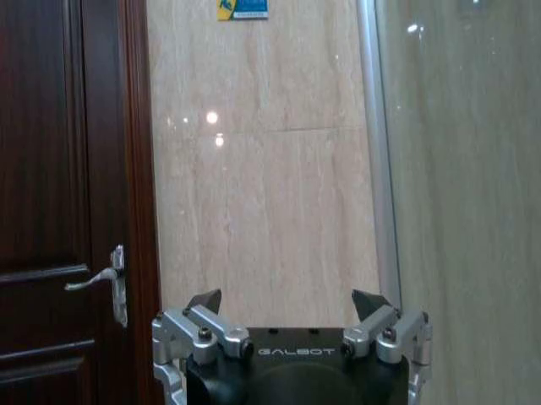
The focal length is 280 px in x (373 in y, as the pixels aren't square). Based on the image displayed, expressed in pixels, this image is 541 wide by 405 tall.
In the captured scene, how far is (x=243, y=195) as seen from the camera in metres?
0.639

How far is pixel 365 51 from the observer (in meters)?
0.686

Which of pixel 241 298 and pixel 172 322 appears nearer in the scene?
pixel 172 322

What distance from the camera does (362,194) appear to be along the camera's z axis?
0.677m

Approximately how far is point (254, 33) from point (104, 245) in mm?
545

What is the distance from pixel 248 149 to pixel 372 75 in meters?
0.337

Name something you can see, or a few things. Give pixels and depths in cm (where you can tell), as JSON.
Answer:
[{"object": "tiled wall", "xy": [263, 169], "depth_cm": 64.9}, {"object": "glass panel", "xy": [456, 186]}, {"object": "door", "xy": [51, 212], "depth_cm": 67.5}]

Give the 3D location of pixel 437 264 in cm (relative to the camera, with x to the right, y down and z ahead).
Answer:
(40.7, 10.9, 67.7)

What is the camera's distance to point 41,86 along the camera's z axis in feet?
2.254

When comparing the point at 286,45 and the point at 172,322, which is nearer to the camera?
the point at 172,322

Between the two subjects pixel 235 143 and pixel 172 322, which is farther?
pixel 235 143

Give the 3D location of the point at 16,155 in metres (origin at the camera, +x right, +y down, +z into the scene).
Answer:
(-0.636, -0.093, 0.672)

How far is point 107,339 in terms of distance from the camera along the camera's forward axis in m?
0.675

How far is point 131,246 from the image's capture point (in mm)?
589

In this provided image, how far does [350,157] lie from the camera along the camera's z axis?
26.68 inches

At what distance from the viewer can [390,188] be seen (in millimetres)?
651

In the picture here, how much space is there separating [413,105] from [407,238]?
249mm

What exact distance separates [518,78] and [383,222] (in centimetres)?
50.8
